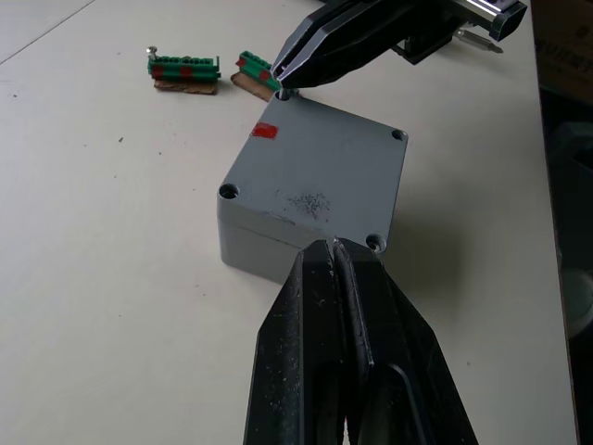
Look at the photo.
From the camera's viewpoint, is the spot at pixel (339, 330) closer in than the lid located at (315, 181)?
yes
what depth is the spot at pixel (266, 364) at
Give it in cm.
Looks like 6.0 centimetres.
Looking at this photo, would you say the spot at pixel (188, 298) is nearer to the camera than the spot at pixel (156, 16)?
yes
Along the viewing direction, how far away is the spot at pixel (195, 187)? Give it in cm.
About 21.9 centimetres.
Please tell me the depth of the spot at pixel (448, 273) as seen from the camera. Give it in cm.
Its depth is about 21.6 centimetres.
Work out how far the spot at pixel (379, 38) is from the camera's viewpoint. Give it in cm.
It's 16.6 centimetres away.
